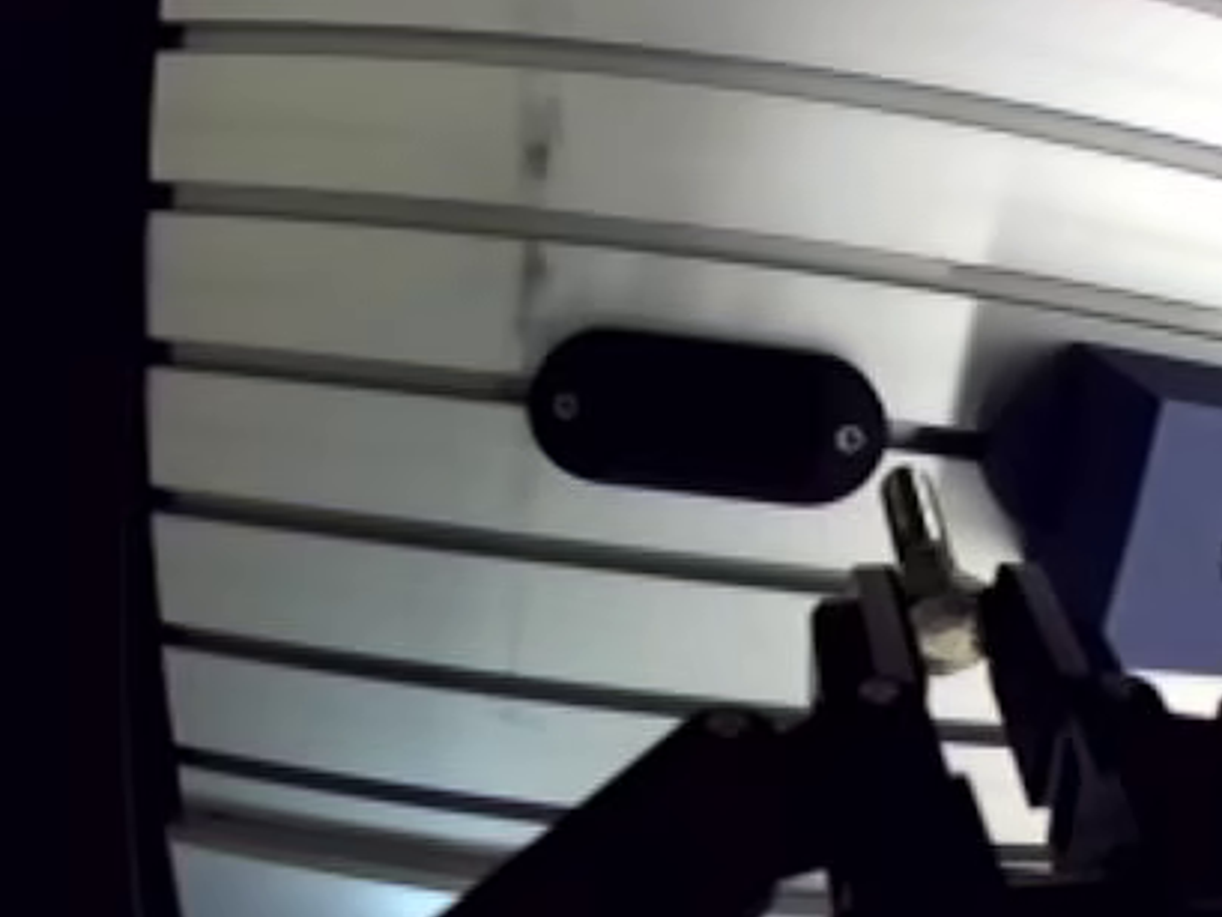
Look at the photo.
[request] I'm about to grab the black oval holder. How wide is it? Tell me briefly.
[reply] About 4.5 centimetres across.
[request] Which sits further from the lens, the blue cube or the black oval holder? Answer in a sentence.
[reply] The black oval holder is the farther one.
[request] How long is the black oval holder? Tell me briefly.
[reply] Around 10.6 centimetres, longest side.
